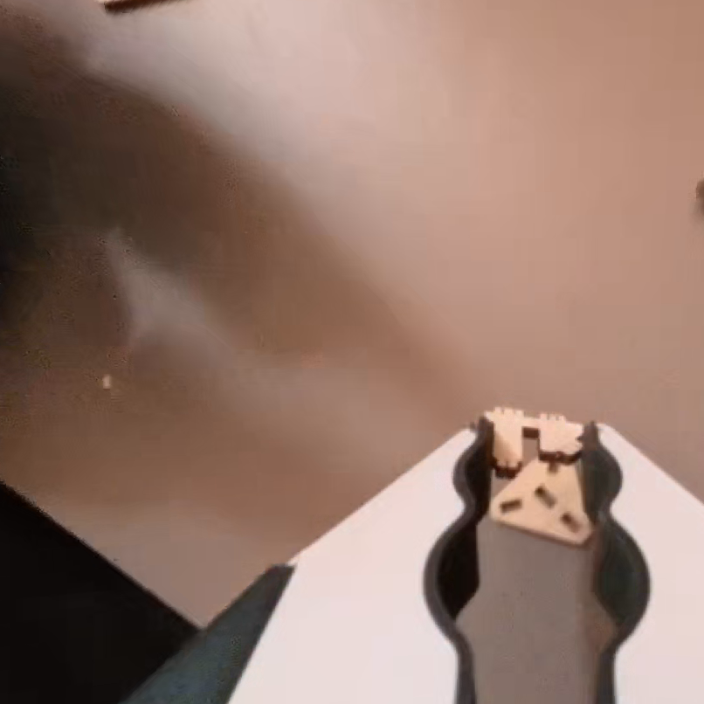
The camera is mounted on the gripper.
Input: closer to camera: pixel 680,529 or the grey table at 608,108?
Output: Pixel 680,529
Input: closer to camera: pixel 162,50 or pixel 670,58?
Output: Pixel 670,58
Input: closer to camera: pixel 237,688 or pixel 168,3?
Output: Pixel 237,688
Input: closer to camera: pixel 233,577 or pixel 566,514?
Output: Pixel 566,514
